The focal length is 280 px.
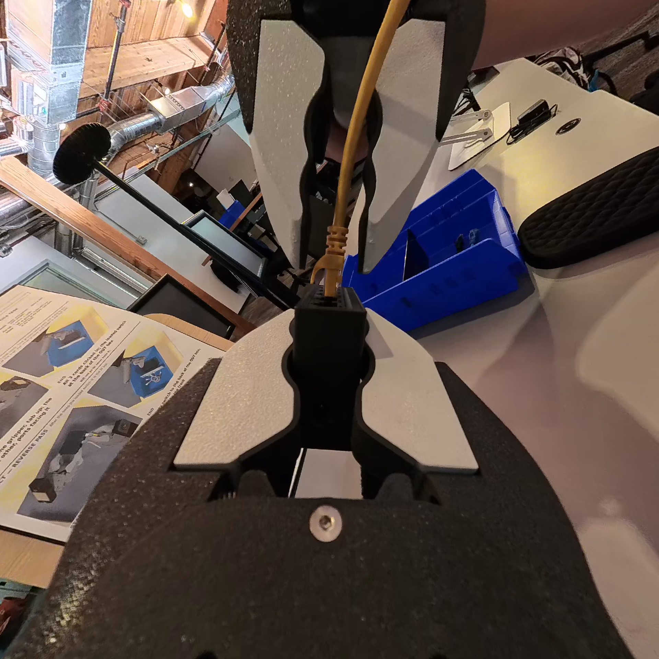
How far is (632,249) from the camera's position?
29.8 cm

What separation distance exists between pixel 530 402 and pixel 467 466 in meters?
0.28

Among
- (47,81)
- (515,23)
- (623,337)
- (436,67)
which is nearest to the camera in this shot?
(436,67)

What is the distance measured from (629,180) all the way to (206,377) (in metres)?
0.50

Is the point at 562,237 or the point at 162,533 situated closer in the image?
the point at 162,533

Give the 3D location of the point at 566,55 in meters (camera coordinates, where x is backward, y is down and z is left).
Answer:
(-1.175, -1.163, -1.006)

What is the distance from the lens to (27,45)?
188.5 centimetres

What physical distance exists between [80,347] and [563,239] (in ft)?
2.21

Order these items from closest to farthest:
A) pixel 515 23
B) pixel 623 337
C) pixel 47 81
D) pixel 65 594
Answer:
pixel 65 594 → pixel 515 23 → pixel 623 337 → pixel 47 81

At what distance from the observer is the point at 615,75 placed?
64.56 inches

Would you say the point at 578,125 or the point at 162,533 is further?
the point at 578,125

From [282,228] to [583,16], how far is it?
27.3 centimetres

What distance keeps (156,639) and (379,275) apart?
2.060 ft

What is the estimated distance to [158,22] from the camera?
385.1cm

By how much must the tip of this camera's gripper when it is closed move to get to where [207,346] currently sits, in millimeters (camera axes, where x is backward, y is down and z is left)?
(-332, 37, 210)

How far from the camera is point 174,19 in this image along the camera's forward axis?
13.396 feet

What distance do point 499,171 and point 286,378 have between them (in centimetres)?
70.6

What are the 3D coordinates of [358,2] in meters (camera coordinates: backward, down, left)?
(-0.105, -0.124, -0.011)

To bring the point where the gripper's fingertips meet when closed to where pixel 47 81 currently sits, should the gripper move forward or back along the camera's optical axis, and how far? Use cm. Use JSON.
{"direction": "forward", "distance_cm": 187.3}

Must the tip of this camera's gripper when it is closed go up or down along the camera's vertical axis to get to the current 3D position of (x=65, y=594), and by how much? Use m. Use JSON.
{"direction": "down", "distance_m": 0.050}

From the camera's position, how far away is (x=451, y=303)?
1.344 feet

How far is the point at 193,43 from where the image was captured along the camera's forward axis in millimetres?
4617

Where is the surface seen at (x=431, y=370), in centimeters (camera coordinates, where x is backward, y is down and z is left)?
(-9.1, 1.3, -3.4)

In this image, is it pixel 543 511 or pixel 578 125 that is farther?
pixel 578 125

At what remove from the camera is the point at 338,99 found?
0.13 metres

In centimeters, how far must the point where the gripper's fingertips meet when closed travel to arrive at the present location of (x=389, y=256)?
48.9

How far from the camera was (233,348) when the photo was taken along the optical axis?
0.324ft
